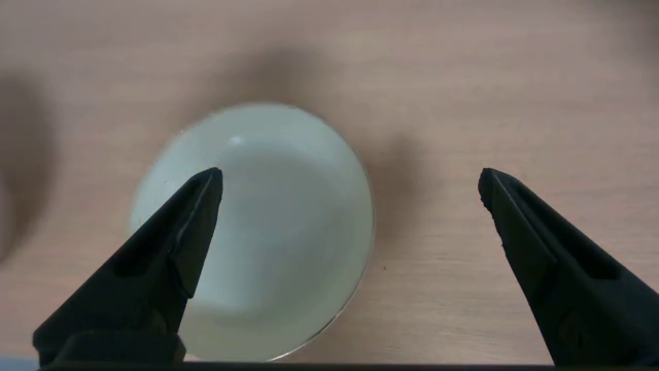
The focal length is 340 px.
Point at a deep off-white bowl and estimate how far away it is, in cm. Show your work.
Location: (291, 243)
Endpoints: (208, 118), (312, 337)
Apparent size = sqrt((312 - 208)^2 + (337 - 118)^2) = 242 px
Real size: about 15.6 cm
Distance from the camera = focal length * real size / apparent size = 340 * 15.6 / 242 = 21.9 cm
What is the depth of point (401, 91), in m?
0.245
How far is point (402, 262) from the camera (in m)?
0.197
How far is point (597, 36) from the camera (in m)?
0.237
